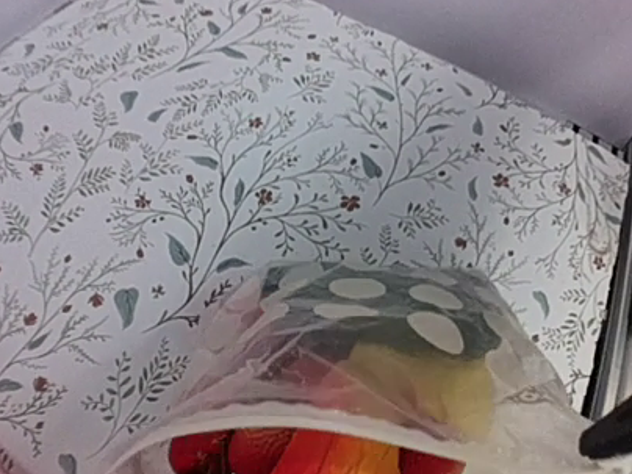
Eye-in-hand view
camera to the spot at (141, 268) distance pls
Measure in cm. 40.6 centimetres.
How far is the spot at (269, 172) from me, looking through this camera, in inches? 18.7 inches.
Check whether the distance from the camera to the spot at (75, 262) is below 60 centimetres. Yes.
